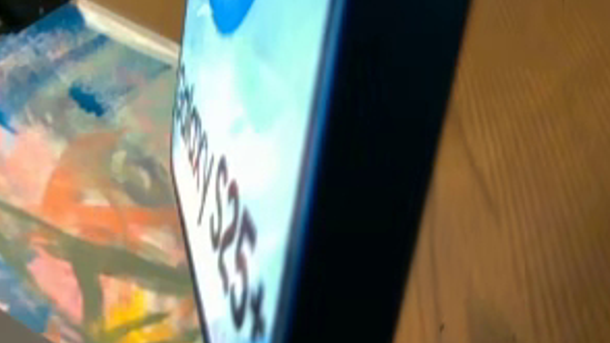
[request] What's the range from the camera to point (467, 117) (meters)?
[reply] 0.550 metres.
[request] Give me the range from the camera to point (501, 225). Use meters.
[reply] 0.458 metres.
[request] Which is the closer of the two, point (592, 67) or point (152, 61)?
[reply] Point (592, 67).
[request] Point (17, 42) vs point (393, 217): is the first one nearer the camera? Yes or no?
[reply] No.
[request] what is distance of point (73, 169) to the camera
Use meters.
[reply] 1.063 metres.
